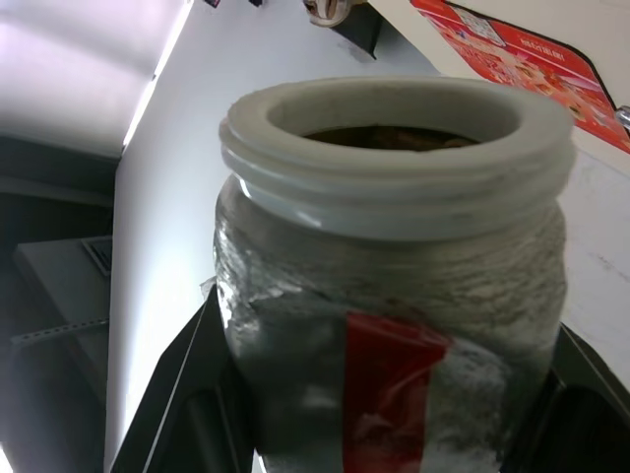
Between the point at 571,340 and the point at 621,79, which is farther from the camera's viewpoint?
the point at 621,79

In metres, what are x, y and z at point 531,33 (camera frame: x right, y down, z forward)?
(0.174, -0.163, 0.303)

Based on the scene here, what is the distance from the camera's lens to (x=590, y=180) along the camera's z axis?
1.815 feet

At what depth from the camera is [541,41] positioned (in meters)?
0.303

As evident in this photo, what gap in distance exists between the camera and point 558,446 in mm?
60

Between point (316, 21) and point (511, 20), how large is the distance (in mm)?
693

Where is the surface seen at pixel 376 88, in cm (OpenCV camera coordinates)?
(1.0, -2.5, 6.4)

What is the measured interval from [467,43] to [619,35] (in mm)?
279

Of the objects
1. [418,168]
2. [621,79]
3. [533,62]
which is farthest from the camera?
[533,62]

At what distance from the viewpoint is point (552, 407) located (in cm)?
6.0

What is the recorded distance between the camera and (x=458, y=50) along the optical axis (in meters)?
0.537

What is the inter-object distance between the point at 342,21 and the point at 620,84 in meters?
0.764

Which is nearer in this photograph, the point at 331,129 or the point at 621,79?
the point at 331,129

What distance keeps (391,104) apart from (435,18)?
0.484 metres

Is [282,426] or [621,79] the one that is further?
[621,79]

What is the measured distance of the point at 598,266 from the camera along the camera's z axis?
52.3 centimetres

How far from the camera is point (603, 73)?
0.273 m

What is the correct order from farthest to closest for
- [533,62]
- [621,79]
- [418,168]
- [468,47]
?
[468,47] → [533,62] → [621,79] → [418,168]

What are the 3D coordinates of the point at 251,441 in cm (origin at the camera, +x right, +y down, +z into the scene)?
(-1.1, 3.7, 6.8)

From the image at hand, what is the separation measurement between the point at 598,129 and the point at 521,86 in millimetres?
106

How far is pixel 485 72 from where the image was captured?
1.758 ft

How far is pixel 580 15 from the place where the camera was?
227 millimetres
